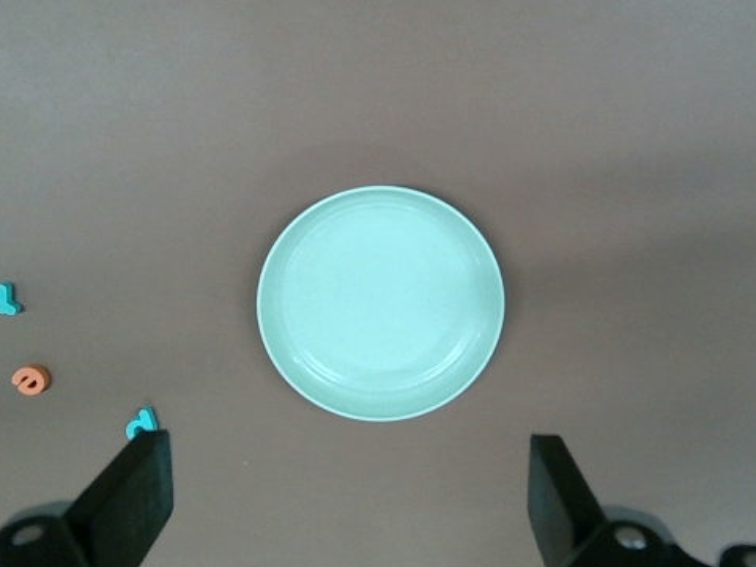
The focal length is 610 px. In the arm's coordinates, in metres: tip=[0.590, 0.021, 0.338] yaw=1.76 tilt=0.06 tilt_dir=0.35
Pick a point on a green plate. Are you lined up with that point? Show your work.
Green plate: pixel (381, 303)
Where the gripper would land: (374, 225)
Offset right in the image ≈ 0.005 m
Offset up in the image ≈ -0.067 m
Image right, in the arm's axes = (cos(yaw), sin(yaw)) = (cos(1.76), sin(1.76)) = (-0.188, 0.982)
Image up, in the arm's axes = (-sin(yaw), cos(yaw)) = (-0.982, -0.188)
Move = offset right × image right + offset up × image up = 0.005 × (-0.188, 0.982) + (-0.067) × (-0.982, -0.188) = (0.065, 0.018) m
Goal = tip + move = (0.590, 0.021) + (0.065, 0.018) = (0.655, 0.039) m
Distance to move = √(0.065² + 0.018²) = 0.067 m
Lined up (within 0.02 m)? 0.067 ≥ 0.02, so no
